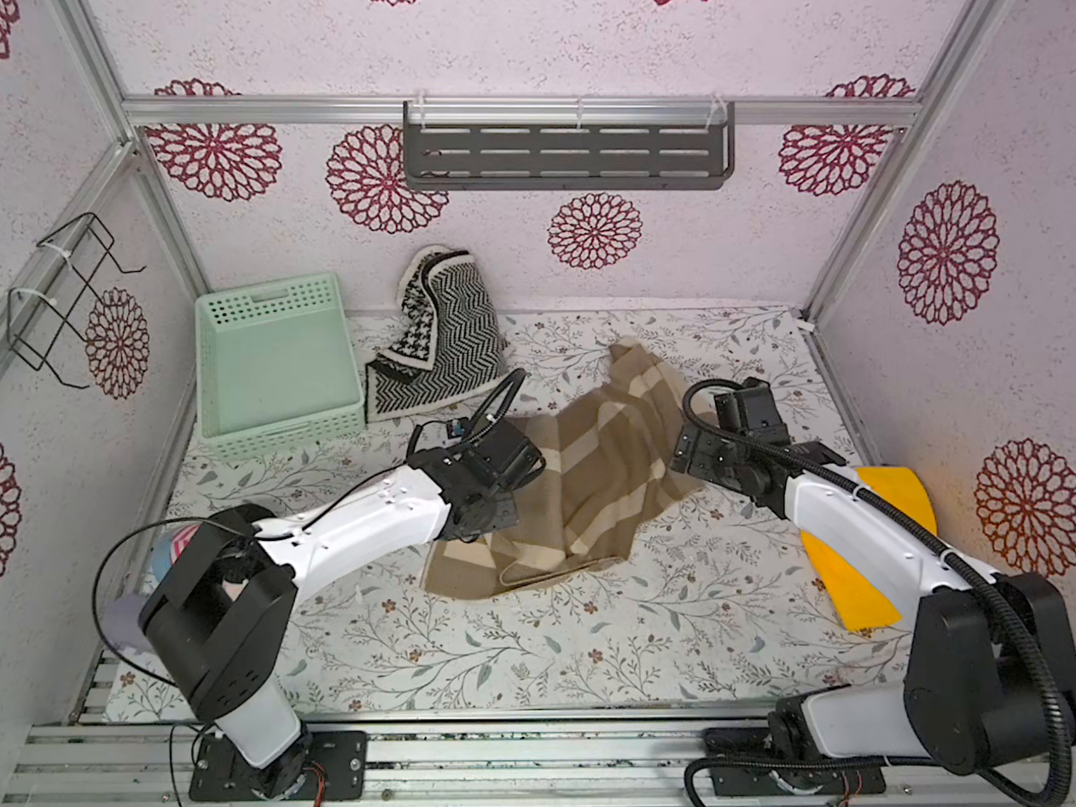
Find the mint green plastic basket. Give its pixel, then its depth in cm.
(287, 335), 123.1 cm
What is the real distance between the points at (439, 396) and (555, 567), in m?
0.352
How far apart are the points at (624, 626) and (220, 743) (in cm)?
52.8
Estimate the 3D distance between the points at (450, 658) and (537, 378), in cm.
50.0
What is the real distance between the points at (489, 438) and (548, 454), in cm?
31.4
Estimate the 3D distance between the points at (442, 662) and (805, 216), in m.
0.950
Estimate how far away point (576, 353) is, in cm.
118.0
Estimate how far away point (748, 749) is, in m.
0.763
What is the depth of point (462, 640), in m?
0.854
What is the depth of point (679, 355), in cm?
117.7
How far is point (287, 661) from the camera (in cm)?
83.5
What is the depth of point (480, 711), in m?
0.806
